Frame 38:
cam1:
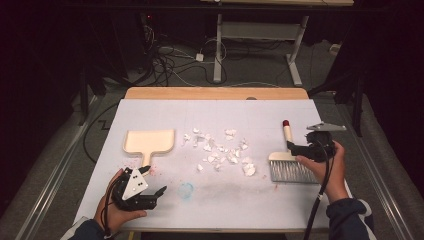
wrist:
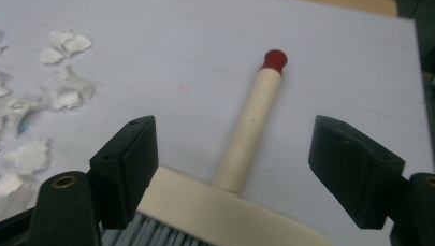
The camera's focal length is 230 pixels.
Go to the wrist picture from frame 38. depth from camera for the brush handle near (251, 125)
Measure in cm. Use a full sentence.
The brush handle near (251, 125) is at a depth of 19.6 cm.

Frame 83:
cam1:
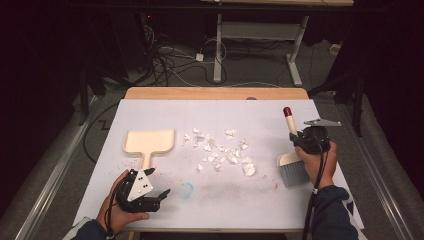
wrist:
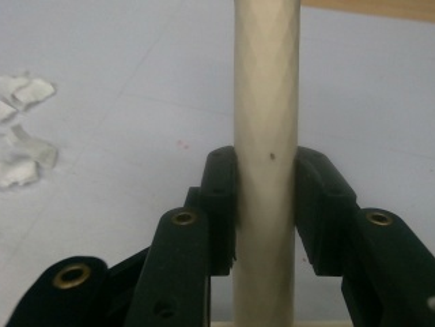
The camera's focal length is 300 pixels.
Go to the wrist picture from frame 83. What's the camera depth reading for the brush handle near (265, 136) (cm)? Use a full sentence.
The depth of the brush handle near (265, 136) is 8.8 cm.

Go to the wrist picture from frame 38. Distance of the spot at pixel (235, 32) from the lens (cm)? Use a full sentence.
Looking through the camera, the spot at pixel (235, 32) is about 26.2 cm away.

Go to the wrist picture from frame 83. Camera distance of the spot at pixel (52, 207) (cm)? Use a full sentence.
Measured from the camera, the spot at pixel (52, 207) is 18.2 cm away.

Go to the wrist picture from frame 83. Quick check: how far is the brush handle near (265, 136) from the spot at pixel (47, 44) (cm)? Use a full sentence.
As the crow flies, the brush handle near (265, 136) to the spot at pixel (47, 44) is 25.9 cm.

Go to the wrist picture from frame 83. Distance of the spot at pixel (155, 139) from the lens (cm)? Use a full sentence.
From the lens, the spot at pixel (155, 139) is about 20.4 cm away.

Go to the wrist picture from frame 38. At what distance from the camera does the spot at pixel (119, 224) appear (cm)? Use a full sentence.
The camera sees the spot at pixel (119, 224) at a depth of 6.9 cm.

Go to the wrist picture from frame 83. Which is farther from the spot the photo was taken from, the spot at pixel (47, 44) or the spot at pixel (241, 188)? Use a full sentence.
Seen from the camera, of the spot at pixel (47, 44) and the spot at pixel (241, 188) the further one is the spot at pixel (47, 44).

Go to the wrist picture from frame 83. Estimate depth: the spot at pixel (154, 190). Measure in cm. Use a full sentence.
The spot at pixel (154, 190) lies at roughly 18.4 cm from the camera.

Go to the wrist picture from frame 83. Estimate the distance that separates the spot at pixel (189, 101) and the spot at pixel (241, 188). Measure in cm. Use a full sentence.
The actual distance between the spot at pixel (189, 101) and the spot at pixel (241, 188) is close to 14.2 cm.

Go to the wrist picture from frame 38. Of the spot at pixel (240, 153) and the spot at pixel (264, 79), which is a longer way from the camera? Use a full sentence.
Depth comparison of the spot at pixel (240, 153) and the spot at pixel (264, 79): the farther is the spot at pixel (264, 79).

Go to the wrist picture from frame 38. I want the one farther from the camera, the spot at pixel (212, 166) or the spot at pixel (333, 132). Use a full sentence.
When the spot at pixel (212, 166) and the spot at pixel (333, 132) are compared by camera distance, the farther is the spot at pixel (212, 166).

